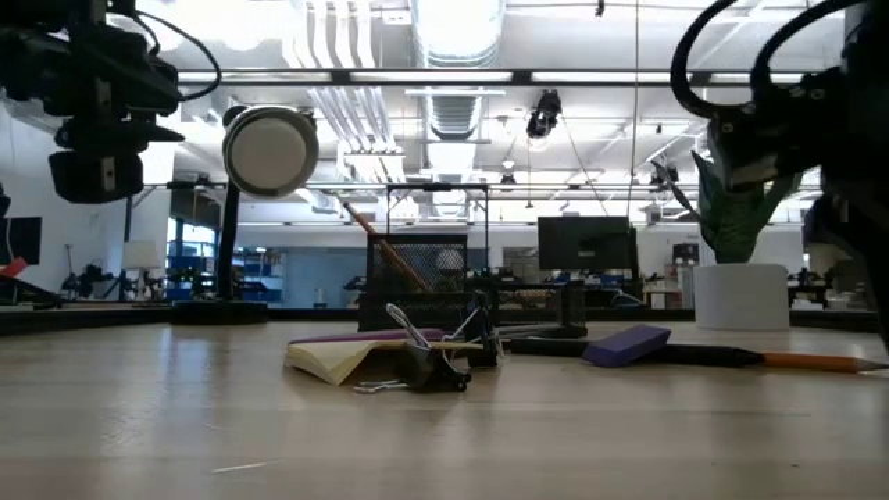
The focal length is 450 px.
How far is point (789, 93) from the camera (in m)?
0.197
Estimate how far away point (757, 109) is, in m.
0.202
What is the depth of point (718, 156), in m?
0.231
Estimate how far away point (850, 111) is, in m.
0.196
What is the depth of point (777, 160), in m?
0.226
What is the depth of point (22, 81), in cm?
35.5
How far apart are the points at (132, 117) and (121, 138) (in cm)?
9.4
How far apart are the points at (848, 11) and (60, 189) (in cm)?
54.1
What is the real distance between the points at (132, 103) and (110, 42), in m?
0.080
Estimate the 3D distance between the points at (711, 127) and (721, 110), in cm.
1.2
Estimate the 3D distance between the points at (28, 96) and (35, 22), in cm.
9.3
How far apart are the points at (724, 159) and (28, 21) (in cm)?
56.3
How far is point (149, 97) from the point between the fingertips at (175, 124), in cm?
2.4
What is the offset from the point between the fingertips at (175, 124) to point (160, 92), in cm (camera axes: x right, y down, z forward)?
-0.7, -2.2, -0.8
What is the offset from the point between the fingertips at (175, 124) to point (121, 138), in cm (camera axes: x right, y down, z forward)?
-4.2, 1.1, 0.1
